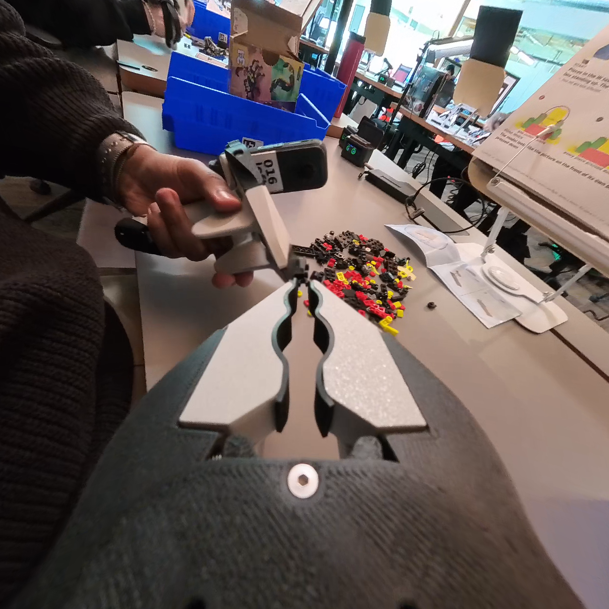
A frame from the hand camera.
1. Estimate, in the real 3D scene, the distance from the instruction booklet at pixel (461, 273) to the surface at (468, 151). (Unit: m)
1.634 m or so.
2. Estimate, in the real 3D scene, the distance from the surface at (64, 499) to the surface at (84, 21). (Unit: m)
1.018 m or so.
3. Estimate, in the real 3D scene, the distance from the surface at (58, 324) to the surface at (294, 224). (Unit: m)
0.329 m or so.
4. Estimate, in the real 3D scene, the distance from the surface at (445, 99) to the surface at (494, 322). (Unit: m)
2.394 m or so.
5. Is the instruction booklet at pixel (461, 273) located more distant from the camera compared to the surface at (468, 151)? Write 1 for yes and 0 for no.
0
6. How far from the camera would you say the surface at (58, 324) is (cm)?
About 14.6 cm.
